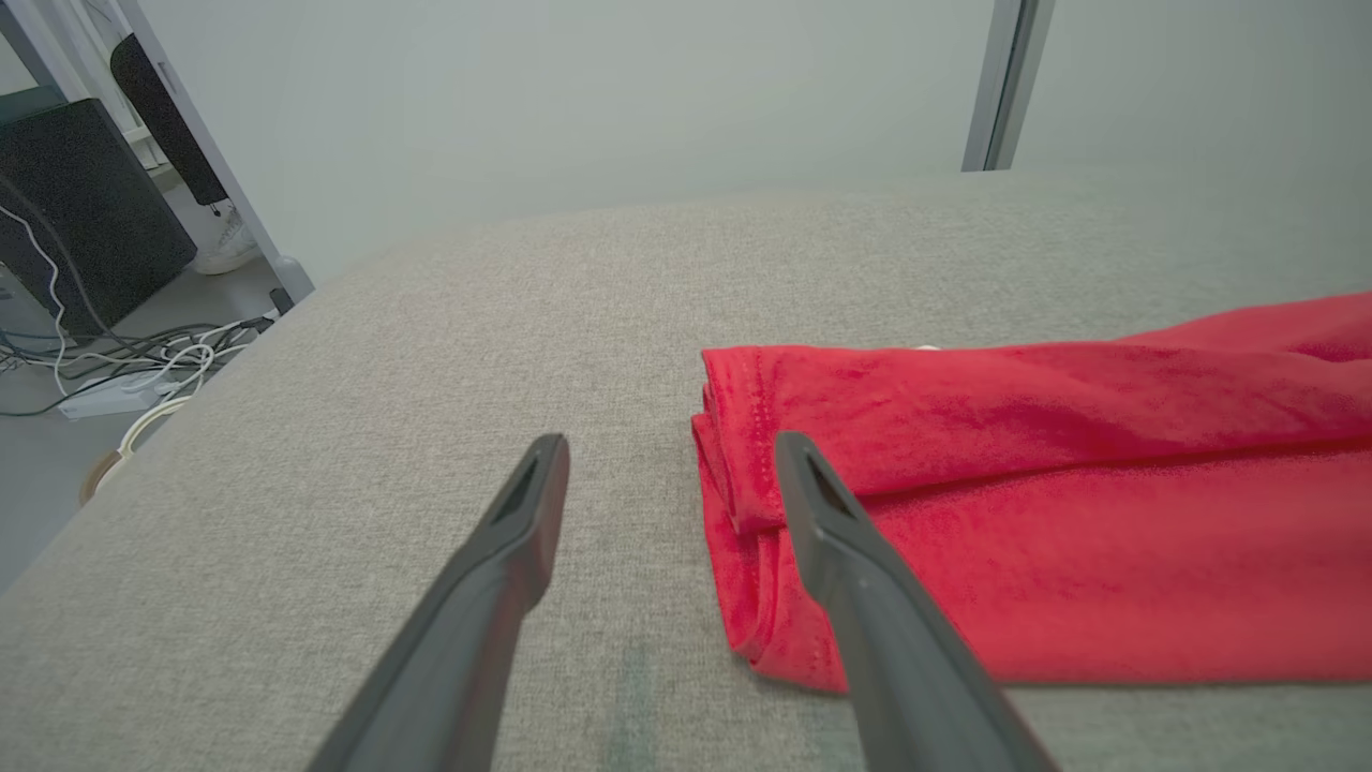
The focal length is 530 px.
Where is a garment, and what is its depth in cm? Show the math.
Location: (1112, 489)
Edge pixels: (1031, 345), (1038, 681)
Apparent size = sqrt((1038 - 1031)^2 + (681 - 345)^2) = 336 px
True size: about 9.3 cm
Depth = focal length * true size / apparent size = 530 * 9.3 / 336 = 14.7 cm
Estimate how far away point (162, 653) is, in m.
0.16
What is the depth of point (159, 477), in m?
0.24
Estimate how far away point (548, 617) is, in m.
0.15
